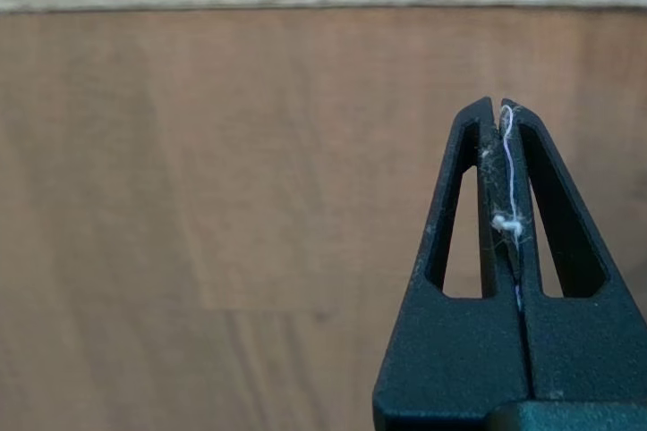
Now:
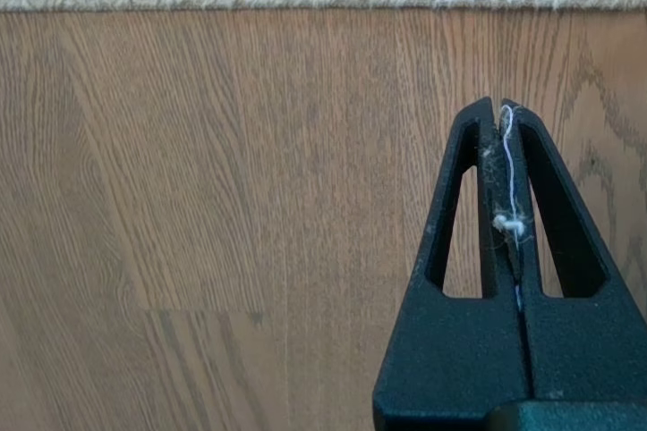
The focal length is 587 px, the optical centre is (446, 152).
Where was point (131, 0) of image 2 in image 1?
out of view
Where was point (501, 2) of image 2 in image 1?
[593, 1]
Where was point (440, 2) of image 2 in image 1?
[530, 1]
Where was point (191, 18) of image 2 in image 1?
[274, 17]
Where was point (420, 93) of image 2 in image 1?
[500, 92]
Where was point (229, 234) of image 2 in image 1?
[299, 234]
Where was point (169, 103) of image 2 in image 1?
[246, 102]
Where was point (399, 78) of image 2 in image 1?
[480, 77]
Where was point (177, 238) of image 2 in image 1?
[246, 238]
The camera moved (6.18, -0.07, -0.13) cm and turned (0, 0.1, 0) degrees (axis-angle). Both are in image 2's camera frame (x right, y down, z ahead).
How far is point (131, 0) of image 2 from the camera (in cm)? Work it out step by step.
In image 1: out of view, so can't triangulate
Depth ≈ 42.4 cm
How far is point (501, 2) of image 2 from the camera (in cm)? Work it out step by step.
In image 1: (593, 1)
Lens distortion: small
With the camera's turn undone = (593, 1) rotated by (0, -0.1, 0) degrees = (592, 1)
Disparity in x = 592 − 501 = 91 px
Pixels from centre = 592 − 446 = 146 px
Depth = (focal length × move right − pixels from centre × move ahead) / disparity = (587 × 6.18 − 146 × (-0.13)) / 91 = (3627.66 − (-18.98)) / 91 = 3646.64 / 91 = 40.1 cm
